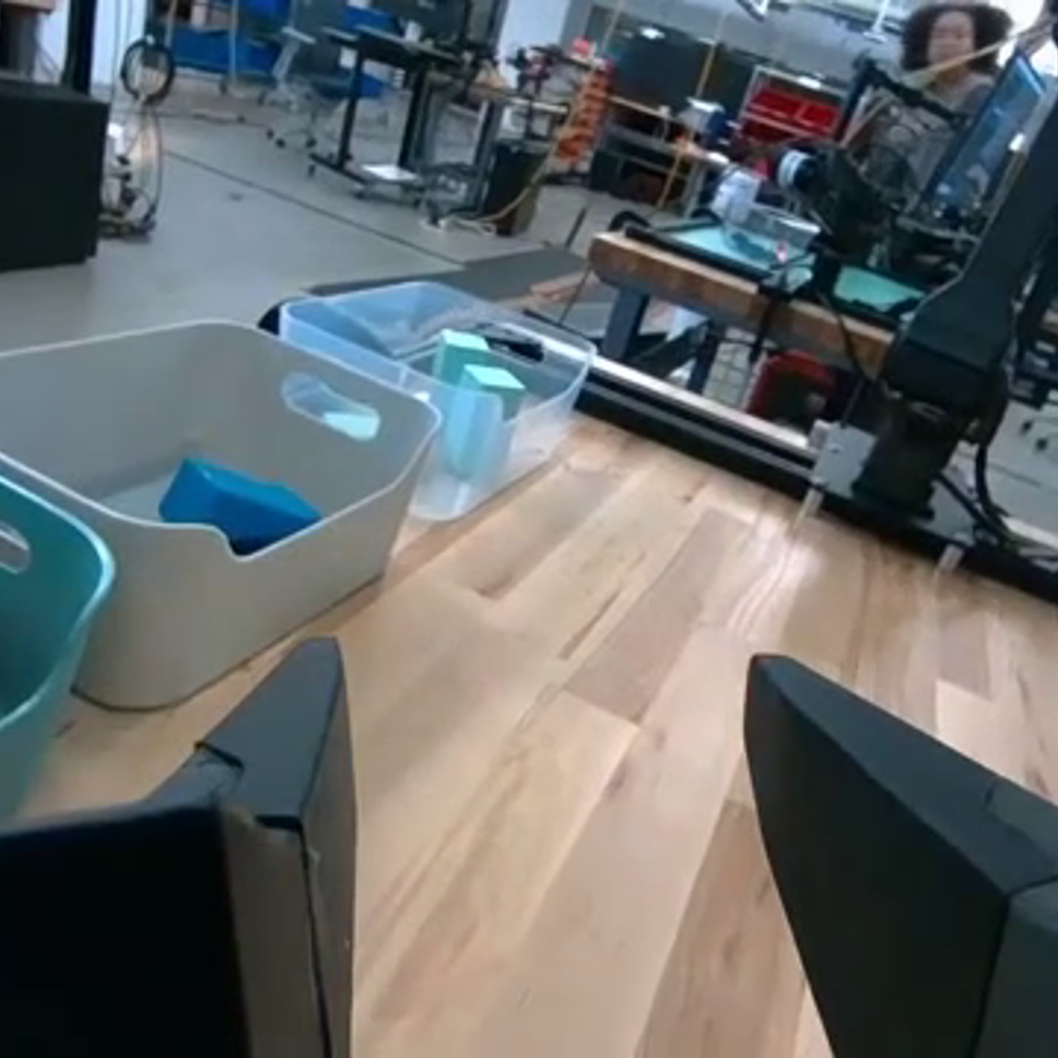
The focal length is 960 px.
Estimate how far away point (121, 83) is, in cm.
348.6
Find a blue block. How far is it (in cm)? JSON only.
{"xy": [218, 498], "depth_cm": 38.5}
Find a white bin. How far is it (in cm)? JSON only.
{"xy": [368, 318], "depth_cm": 58.3}
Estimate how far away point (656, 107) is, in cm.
411.7
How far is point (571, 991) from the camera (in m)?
0.280
